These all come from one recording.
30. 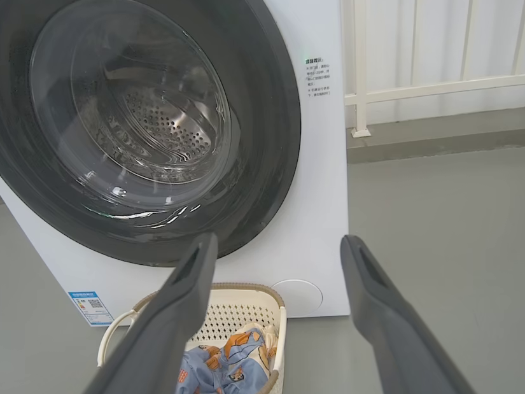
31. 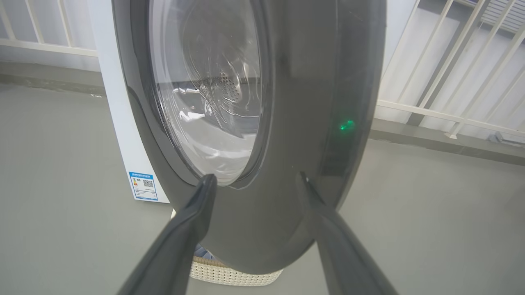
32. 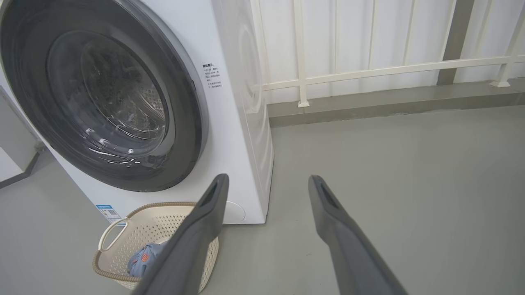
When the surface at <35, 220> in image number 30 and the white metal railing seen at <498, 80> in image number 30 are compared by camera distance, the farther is the white metal railing seen at <498, 80> in image number 30.
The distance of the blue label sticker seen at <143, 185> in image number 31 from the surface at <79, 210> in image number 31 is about 191 mm.
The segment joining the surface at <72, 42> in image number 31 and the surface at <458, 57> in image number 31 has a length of 2034 mm.
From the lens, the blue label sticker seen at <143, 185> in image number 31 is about 565 mm away.
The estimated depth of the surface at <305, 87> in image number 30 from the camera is 393 mm.
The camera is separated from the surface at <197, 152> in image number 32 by 435 mm.
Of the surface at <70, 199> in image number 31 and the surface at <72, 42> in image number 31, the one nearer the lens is the surface at <70, 199> in image number 31.
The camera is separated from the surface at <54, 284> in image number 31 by 395 mm.
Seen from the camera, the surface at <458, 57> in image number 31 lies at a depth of 1069 mm.
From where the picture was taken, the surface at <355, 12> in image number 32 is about 969 mm away.
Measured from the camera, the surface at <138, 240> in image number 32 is 580 mm away.
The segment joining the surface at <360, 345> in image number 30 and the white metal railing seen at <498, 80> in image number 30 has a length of 1055 mm.
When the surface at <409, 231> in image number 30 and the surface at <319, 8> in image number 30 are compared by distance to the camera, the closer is the surface at <319, 8> in image number 30.
